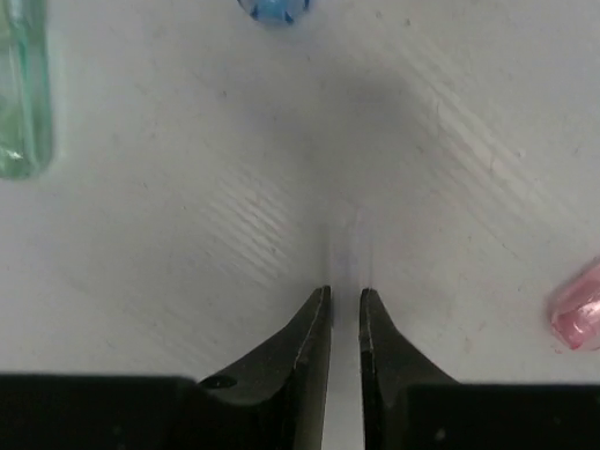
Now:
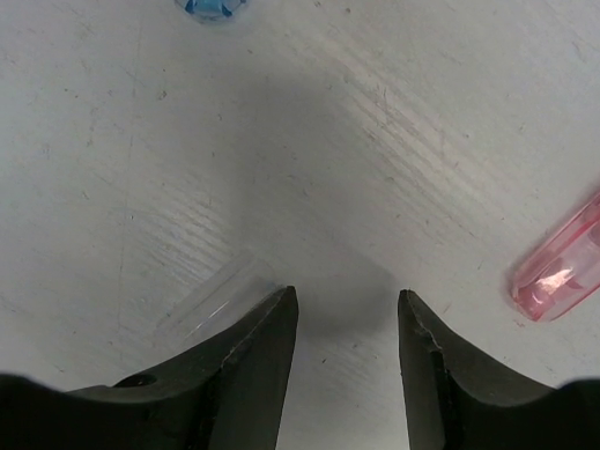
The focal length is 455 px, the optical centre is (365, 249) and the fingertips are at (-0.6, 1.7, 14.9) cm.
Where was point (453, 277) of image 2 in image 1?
[492, 296]
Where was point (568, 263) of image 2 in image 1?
out of view
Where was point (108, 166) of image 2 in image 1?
[167, 159]
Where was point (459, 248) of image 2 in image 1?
[500, 267]
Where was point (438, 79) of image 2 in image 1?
[494, 95]
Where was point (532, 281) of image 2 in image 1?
[573, 309]
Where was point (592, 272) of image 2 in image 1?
out of view
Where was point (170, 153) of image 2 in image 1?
[225, 151]
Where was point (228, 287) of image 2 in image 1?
[268, 284]
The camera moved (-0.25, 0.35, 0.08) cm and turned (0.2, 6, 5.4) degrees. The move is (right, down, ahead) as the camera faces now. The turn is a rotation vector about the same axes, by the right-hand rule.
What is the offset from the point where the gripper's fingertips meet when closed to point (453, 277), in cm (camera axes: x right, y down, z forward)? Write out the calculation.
In image 1: (492, 296)
Lens distortion: small
Corrected for the turn = (492, 296) rotated by (-0.2, -6, -5.4) degrees = (446, 287)
Shift in y = 287 - 277 = 10 px
Pixels from centre = 287 - 249 = 38 px
Depth = (focal length × move down - pixels from centre × move ahead) / shift = (455 × 0.35 - 38 × 0.08) / 10 = (159.25 - 3.04) / 10 = 156.21 / 10 = 15.6 cm
Right of the camera = (x - centre x) × depth / focal length = (453 - 365) × 15.6 / 455 = 3.0 cm
Down from the camera = (y - centre y) × depth / focal length = (277 - 249) × 15.6 / 455 = 1.0 cm
From the fingertips = (right, down, depth) - fingertips = (3.0, 1.0, 15.6) - (-0.6, 1.7, 14.9) = (3.6, -0.7, 0.7) cm
If I closed now, would that point be between the fingertips? maybe
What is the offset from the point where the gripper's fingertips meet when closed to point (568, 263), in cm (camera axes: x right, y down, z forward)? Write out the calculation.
In image 1: out of view, so can't triangulate
Depth by eye ≈ 15.4 cm
Right of the camera = (x - centre x) × depth / focal length = (568 - 365) × 15.4 / 455 = 6.9 cm
Down from the camera = (y - centre y) × depth / focal length = (263 - 249) × 15.4 / 455 = 0.5 cm
From the fingertips = (right, down, depth) - fingertips = (6.9, 0.5, 15.4) - (-0.6, 1.7, 14.9) = (7.5, -1.2, 0.5) cm
If I closed now, would that point be between the fingertips? no
